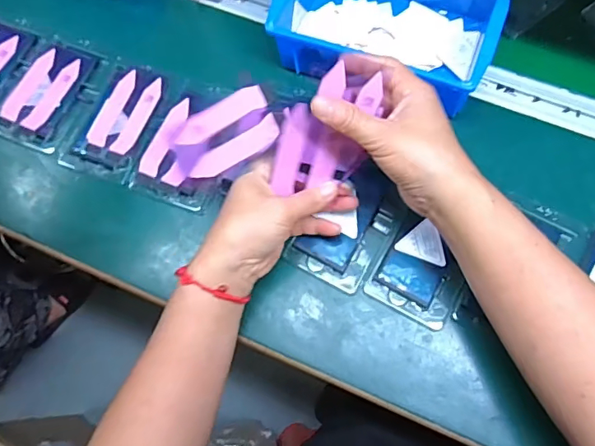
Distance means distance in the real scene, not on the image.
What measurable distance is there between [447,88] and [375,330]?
0.704ft

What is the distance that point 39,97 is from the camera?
50.4cm

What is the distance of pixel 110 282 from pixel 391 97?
29.7 cm

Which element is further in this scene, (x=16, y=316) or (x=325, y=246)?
(x=16, y=316)

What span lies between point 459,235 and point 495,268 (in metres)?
0.032

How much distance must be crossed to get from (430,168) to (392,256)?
0.125 meters

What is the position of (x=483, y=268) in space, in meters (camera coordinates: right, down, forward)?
(0.127, 0.031, 0.324)

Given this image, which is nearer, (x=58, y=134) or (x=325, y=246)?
(x=325, y=246)

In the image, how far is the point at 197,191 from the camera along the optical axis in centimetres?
46.4

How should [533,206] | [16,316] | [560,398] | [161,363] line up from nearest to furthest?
1. [560,398]
2. [161,363]
3. [533,206]
4. [16,316]

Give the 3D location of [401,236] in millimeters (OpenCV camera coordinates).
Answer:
(93, 12, 428)

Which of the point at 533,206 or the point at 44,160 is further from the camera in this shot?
the point at 44,160

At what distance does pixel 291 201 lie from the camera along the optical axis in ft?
1.240

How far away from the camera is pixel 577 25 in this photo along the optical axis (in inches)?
18.85

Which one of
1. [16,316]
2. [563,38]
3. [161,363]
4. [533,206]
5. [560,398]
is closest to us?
[560,398]

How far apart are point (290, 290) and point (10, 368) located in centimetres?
96.7

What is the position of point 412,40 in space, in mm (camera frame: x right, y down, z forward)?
(116, -182, 474)

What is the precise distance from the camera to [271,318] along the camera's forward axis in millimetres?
425

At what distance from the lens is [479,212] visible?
1.031 ft

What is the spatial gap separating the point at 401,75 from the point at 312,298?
0.655 feet

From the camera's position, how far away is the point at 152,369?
36.8 cm

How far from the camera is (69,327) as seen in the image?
118.8 centimetres

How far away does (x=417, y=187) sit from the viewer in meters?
0.330
